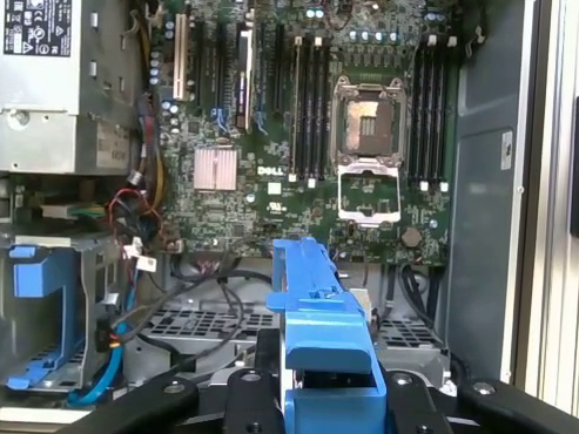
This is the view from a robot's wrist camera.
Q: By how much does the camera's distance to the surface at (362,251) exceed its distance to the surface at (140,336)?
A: 0.092 m
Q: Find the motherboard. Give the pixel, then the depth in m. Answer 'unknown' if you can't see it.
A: (296,116), 0.488 m
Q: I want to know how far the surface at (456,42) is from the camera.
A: 0.476 m
